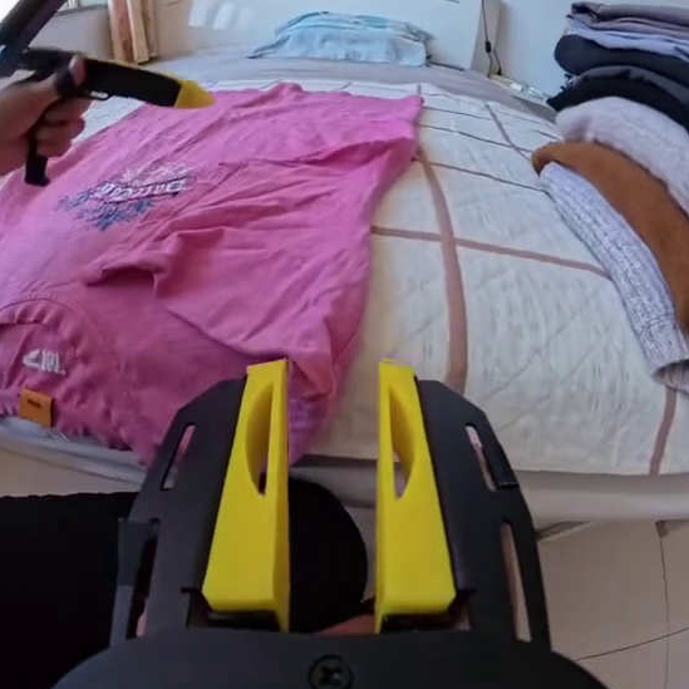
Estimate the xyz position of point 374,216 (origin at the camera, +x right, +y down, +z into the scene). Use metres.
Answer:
(0.024, -0.105, 0.282)

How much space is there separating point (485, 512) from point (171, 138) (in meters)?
0.543

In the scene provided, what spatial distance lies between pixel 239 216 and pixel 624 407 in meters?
0.311

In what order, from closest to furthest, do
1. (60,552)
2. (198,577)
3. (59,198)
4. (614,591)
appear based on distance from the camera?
(198,577) → (60,552) → (59,198) → (614,591)

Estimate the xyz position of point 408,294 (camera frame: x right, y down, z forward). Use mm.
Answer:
(41, -33, 227)

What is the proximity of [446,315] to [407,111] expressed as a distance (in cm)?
51.1

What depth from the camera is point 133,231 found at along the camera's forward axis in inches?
10.14

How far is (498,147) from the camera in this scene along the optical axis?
487 millimetres

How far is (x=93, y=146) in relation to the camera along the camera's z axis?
1.466 feet

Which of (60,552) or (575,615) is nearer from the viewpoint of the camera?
(60,552)

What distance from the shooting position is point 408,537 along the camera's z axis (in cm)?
6.3

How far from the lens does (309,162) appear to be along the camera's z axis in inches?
12.61

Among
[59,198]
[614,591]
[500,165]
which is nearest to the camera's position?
[59,198]

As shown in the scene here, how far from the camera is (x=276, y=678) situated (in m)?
0.035

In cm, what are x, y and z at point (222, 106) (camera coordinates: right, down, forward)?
(-20.8, -43.1, 53.9)

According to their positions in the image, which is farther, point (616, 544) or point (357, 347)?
point (616, 544)

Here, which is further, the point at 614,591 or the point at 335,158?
the point at 614,591

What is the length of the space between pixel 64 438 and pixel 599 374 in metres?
0.419

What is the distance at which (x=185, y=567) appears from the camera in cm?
5.5

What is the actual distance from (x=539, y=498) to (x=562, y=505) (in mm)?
32

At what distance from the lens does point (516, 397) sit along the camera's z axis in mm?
201

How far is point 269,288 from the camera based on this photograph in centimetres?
21.4

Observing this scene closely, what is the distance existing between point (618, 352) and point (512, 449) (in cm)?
10.8
